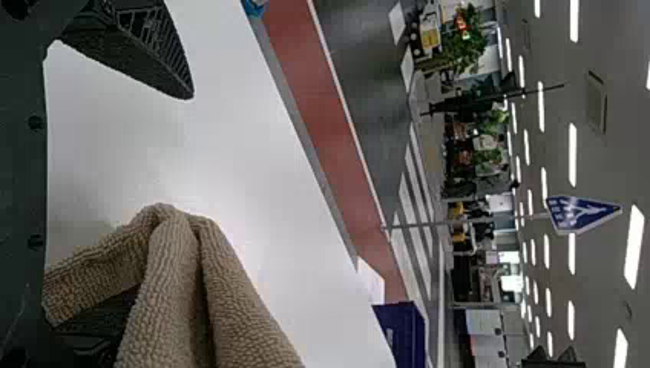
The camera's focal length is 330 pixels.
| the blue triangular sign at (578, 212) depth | 2.70 m |
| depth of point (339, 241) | 0.47 m |
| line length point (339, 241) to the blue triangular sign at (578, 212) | 3.05 m |
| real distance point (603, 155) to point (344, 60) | 4.05 m |
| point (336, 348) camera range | 0.42 m |
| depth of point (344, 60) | 3.32 m |
